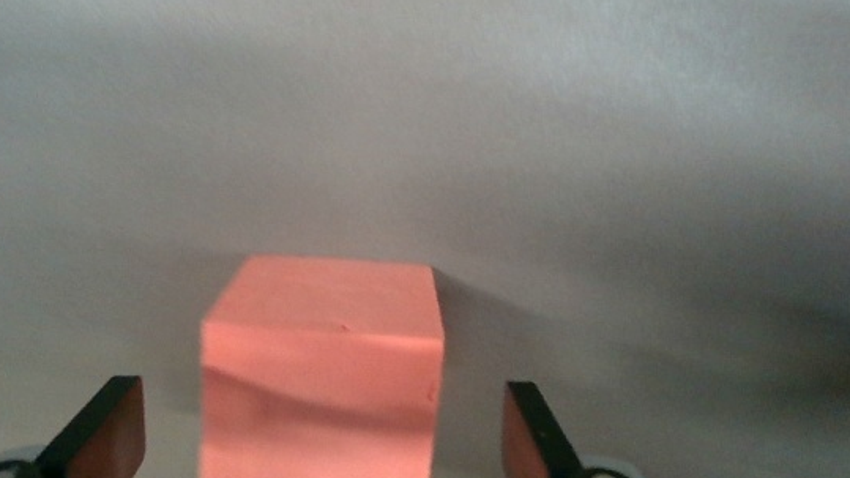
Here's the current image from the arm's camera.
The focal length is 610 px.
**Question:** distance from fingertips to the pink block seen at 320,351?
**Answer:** Around 2.5 centimetres to the pink block seen at 320,351.

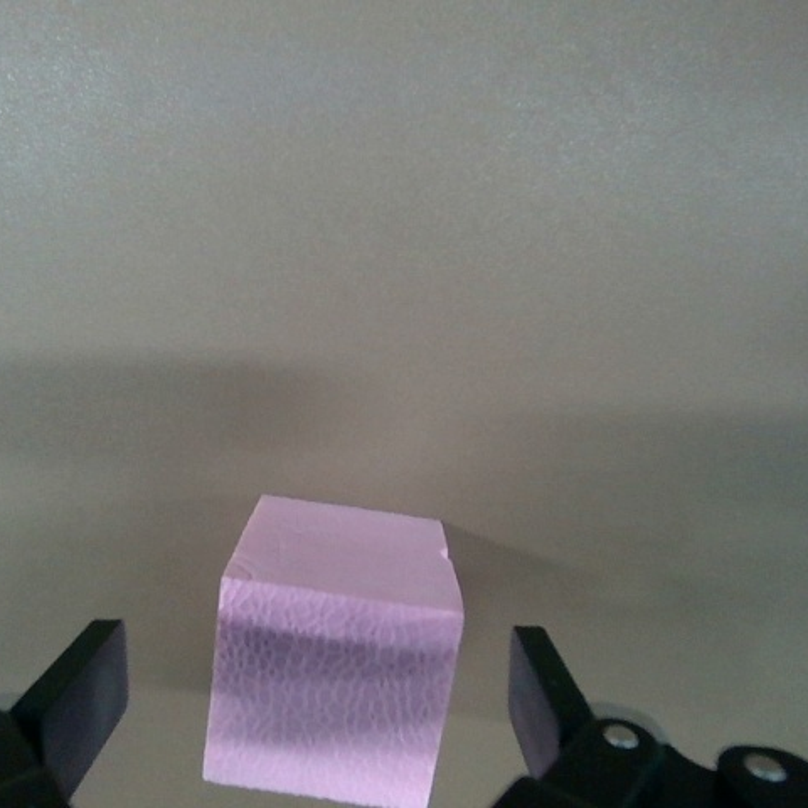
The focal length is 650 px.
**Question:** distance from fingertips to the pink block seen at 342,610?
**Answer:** Around 2.2 centimetres to the pink block seen at 342,610.

